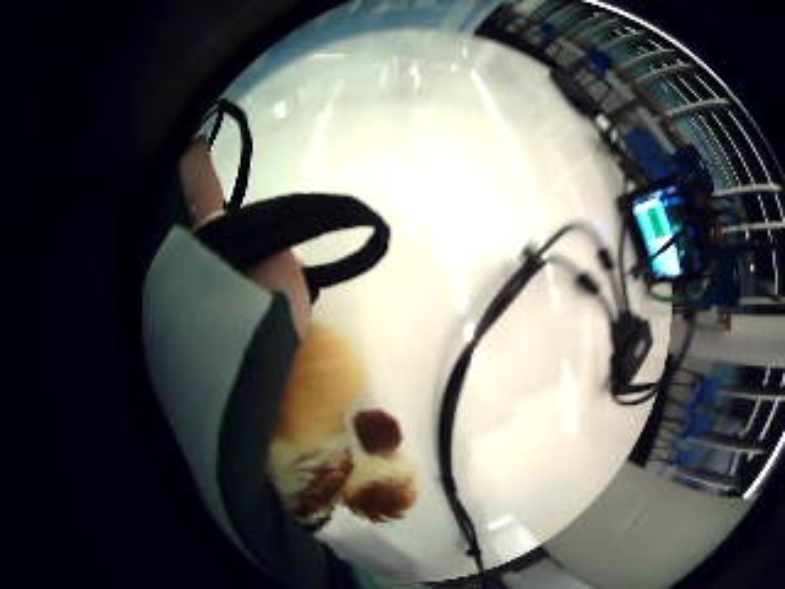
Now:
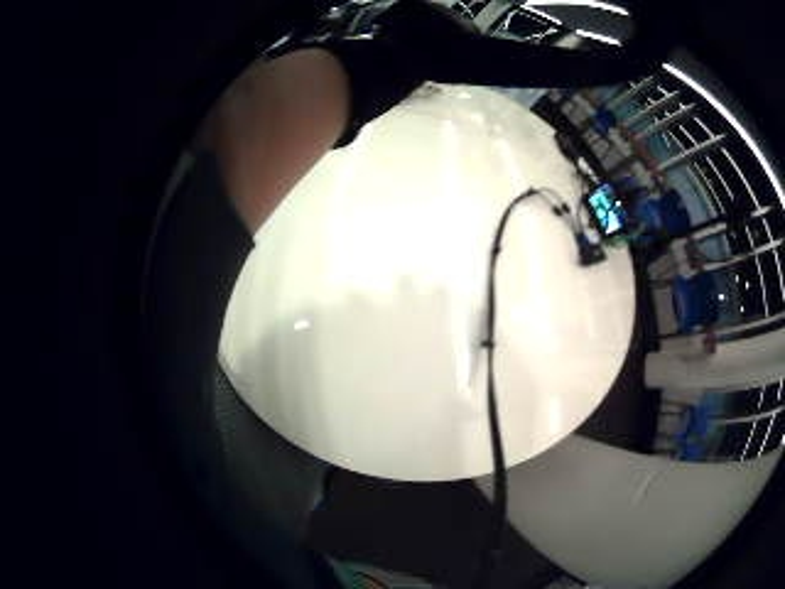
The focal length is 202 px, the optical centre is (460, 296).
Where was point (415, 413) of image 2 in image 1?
out of view
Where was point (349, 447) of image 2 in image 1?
out of view
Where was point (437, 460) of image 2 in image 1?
out of view
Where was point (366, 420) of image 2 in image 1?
out of view
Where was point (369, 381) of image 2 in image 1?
out of view
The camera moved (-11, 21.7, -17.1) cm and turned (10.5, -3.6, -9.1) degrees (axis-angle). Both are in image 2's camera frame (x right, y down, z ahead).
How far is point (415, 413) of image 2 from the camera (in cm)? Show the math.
Same point in image 1: out of view, so can't triangulate
Estimated depth ~ 15.4 cm
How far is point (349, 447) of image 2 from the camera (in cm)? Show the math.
Same point in image 1: out of view, so can't triangulate
Estimated depth ~ 12.2 cm
